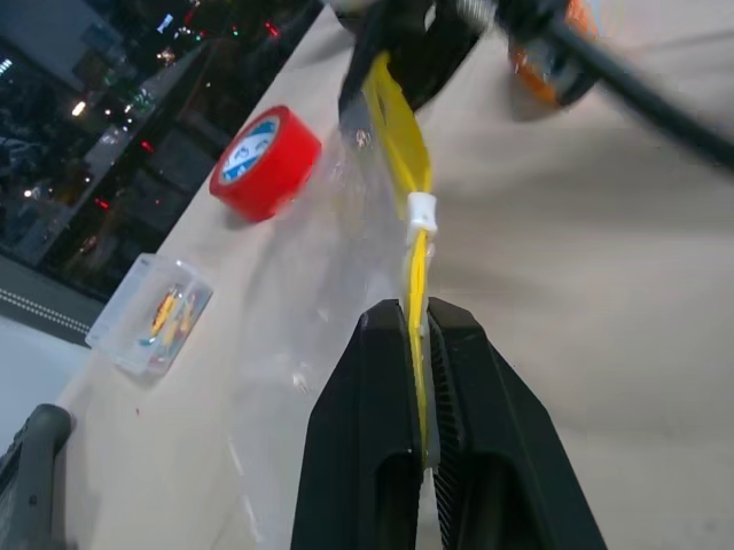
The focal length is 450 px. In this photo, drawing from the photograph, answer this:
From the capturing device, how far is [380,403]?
0.209 feet

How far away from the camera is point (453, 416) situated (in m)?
0.063

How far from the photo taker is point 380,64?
0.151 meters

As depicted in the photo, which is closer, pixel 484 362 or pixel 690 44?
pixel 484 362

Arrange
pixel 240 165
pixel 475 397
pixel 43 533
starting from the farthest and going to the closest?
pixel 240 165 → pixel 43 533 → pixel 475 397

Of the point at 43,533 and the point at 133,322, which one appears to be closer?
the point at 43,533

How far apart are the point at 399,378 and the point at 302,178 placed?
0.348 metres

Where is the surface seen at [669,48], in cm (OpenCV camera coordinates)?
(14.6, -11.5, 21.7)

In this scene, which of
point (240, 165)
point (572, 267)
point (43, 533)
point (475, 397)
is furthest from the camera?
point (240, 165)

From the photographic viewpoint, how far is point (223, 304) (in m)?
0.376

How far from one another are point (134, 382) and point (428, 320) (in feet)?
1.313

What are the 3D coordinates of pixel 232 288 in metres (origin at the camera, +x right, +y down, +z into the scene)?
(-0.115, 0.005, 0.381)

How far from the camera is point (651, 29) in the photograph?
0.230 meters

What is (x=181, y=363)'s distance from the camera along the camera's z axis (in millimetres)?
369

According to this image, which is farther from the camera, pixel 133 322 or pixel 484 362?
pixel 133 322

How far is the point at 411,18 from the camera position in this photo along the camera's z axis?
6.27 inches

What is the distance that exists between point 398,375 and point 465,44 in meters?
0.154

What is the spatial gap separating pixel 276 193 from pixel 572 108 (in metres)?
0.242

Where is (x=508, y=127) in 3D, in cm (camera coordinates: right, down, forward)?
(8.1, -9.1, 26.2)

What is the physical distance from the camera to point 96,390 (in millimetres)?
446

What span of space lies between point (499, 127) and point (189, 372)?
0.936ft

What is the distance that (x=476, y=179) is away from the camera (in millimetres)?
257

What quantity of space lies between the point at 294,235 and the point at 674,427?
28.3 centimetres
